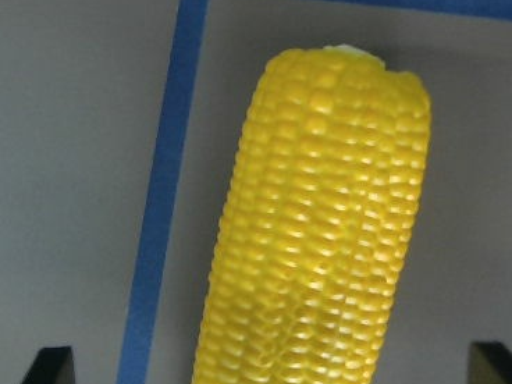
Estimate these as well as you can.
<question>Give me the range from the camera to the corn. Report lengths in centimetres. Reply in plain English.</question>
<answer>The depth of the corn is 16.2cm.</answer>
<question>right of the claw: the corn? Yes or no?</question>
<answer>Yes</answer>
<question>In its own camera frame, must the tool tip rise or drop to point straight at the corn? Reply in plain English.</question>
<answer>To point right at the corn, the image-frame shift for the gripper is up.</answer>
